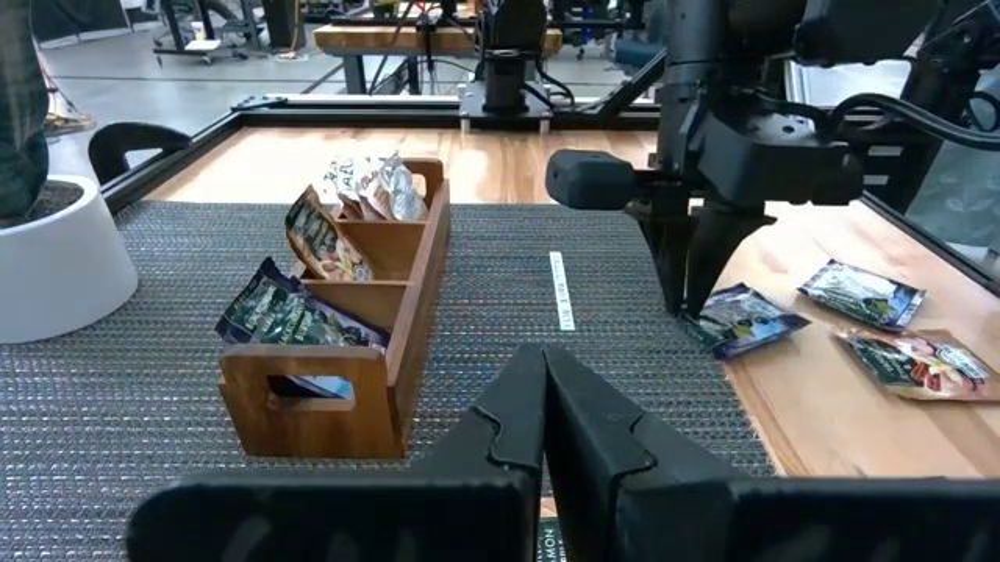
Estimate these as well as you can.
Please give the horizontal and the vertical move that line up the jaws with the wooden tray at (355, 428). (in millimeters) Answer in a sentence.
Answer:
In the plane at right angles to the fingers, the tool must move to align with the wooden tray at (355, 428) by 84 mm to the left and 96 mm down.
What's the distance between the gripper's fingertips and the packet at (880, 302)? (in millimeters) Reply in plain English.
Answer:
Straight-line range from the fingertips to the packet at (880, 302): 367 mm.
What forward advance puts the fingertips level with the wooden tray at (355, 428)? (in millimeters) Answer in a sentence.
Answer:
The forward distance from the fingertips along the gripper's axis to the wooden tray at (355, 428) is 113 mm.
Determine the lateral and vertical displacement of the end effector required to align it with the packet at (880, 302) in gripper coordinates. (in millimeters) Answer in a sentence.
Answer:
To center the packet at (880, 302) on the tool axis, the gripper moves 263 mm to the right and 80 mm down.
